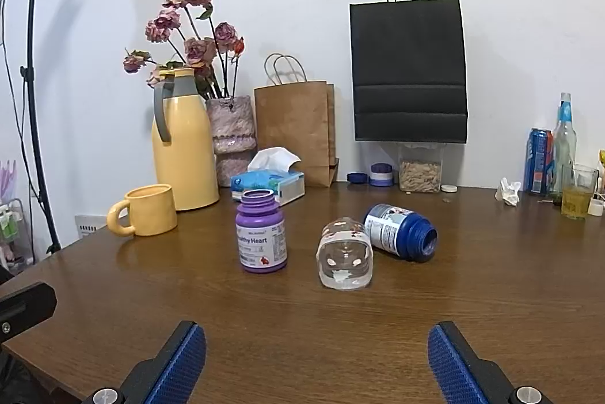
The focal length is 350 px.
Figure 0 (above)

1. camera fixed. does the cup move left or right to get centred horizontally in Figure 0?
left
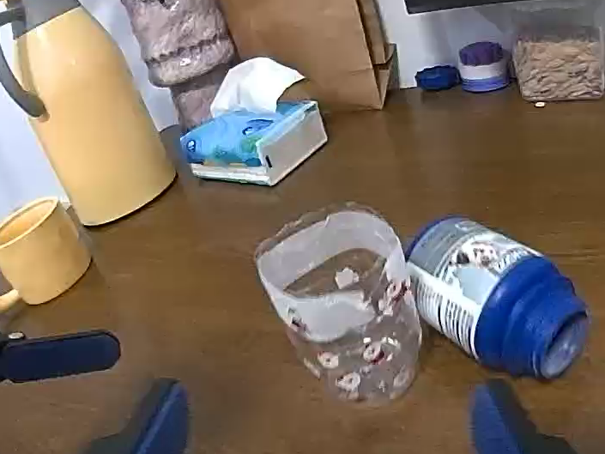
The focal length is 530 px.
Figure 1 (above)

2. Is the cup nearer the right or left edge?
left
